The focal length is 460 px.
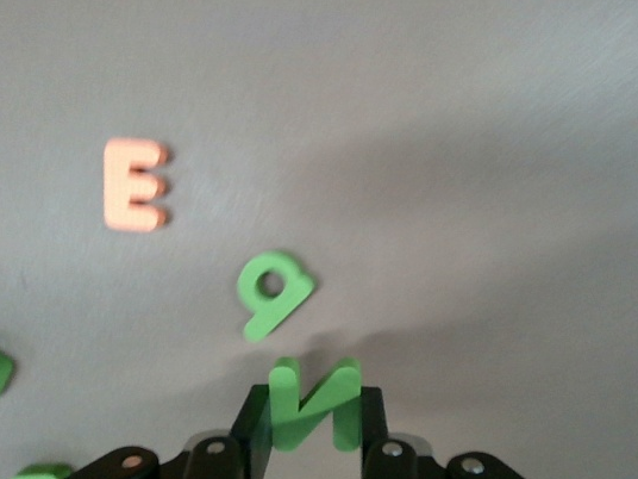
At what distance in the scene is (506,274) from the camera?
0.172 meters

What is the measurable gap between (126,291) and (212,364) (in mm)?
44

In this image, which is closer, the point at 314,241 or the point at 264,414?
the point at 264,414

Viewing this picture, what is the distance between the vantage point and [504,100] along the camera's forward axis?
0.164 m

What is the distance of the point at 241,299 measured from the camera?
181 millimetres

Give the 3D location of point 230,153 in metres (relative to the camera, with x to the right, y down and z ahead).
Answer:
(-0.033, -0.032, 0.175)

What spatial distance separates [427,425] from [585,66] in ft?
0.486

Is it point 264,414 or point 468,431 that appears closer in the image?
point 264,414

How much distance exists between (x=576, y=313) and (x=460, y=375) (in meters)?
0.051

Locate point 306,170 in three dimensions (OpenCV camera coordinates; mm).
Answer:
(-4, -25, 173)

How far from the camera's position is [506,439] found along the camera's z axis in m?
0.180

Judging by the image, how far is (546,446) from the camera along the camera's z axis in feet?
0.587

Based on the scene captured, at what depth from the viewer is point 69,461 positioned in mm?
196

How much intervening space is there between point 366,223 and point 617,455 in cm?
13.9

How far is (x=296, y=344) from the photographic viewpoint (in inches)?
7.16

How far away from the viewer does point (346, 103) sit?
16.9 cm
